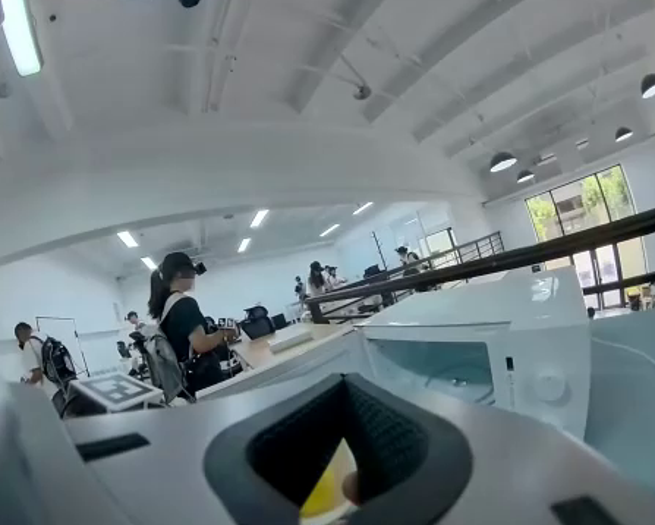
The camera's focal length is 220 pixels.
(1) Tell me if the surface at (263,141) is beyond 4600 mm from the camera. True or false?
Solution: false
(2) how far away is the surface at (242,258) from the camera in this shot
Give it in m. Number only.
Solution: 4.988
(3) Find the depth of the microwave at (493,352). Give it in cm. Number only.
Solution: 23.3
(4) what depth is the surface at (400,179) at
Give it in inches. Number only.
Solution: 152.2
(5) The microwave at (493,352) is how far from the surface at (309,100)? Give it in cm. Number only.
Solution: 337.6
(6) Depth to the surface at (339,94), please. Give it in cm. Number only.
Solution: 290.4
